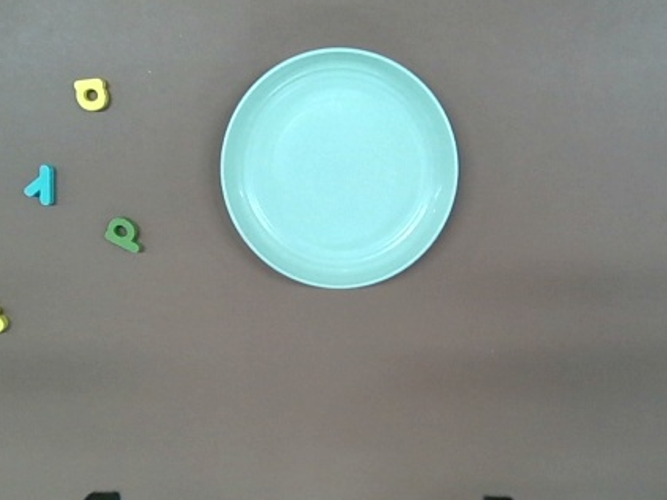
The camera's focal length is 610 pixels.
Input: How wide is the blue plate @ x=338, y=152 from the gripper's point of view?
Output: 7.8 inches
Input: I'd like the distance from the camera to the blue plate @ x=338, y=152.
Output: 20.7 inches
